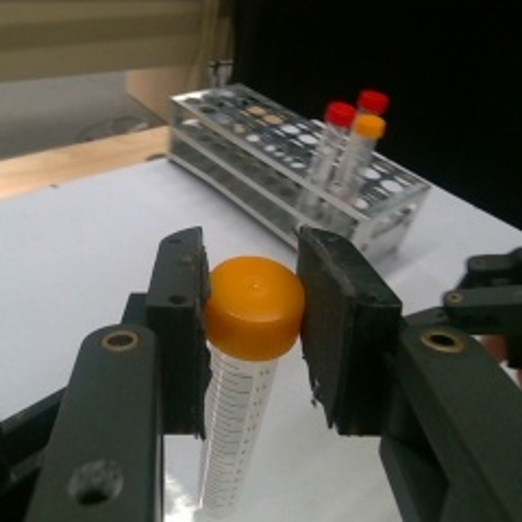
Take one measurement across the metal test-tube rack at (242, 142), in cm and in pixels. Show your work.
True size ≈ 25.6 cm
Edge pixels: (174, 115), (403, 235)
Size in pixels = √((403 − 174)² + (235 − 115)²) = 259 px
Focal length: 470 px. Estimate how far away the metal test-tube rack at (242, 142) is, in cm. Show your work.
Distance = focal length × true size ÷ size in pixels = 470 × 25.6 ÷ 259 = 46.5 cm
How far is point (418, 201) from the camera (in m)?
0.412
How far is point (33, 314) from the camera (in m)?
0.336
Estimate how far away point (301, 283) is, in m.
0.102
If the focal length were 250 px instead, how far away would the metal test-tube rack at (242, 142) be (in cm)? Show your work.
Distance = focal length × true size ÷ size in pixels = 250 × 25.6 ÷ 259 = 24.7 cm
